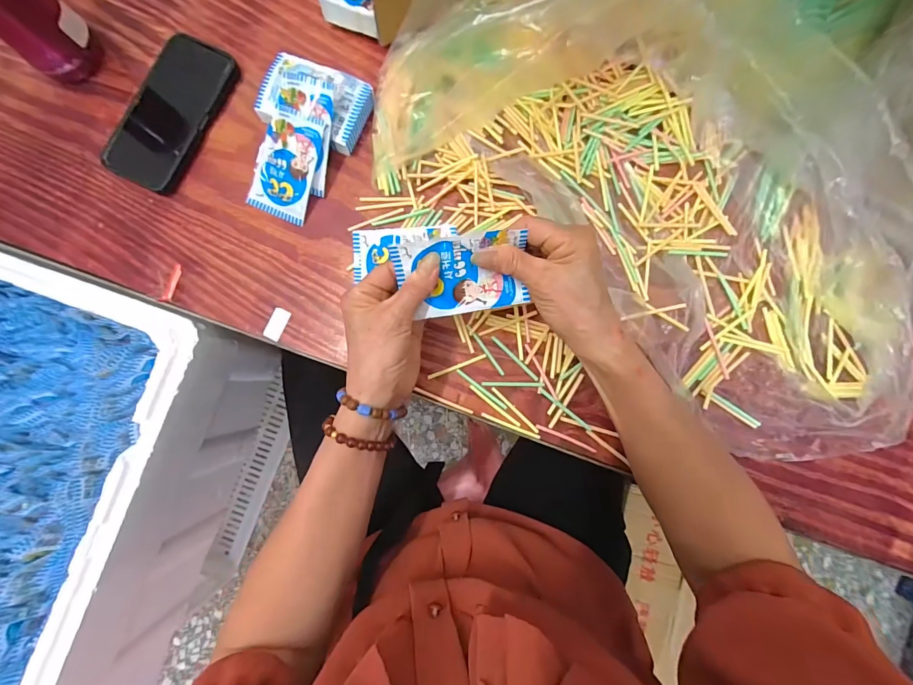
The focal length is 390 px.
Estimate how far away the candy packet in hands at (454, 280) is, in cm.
30.6
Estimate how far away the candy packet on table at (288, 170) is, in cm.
39.5
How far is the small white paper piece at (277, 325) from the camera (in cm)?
39.6
